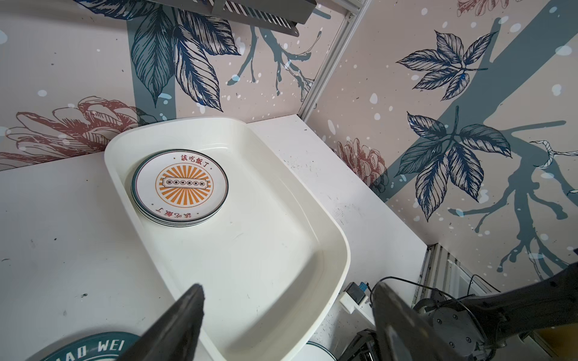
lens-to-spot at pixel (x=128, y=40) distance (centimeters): 36.4
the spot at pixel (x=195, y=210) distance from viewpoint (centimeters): 41.3
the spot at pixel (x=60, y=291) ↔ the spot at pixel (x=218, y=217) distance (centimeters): 24.5
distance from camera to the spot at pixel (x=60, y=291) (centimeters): 28.8
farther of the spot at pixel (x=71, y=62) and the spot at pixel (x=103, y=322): spot at pixel (x=71, y=62)
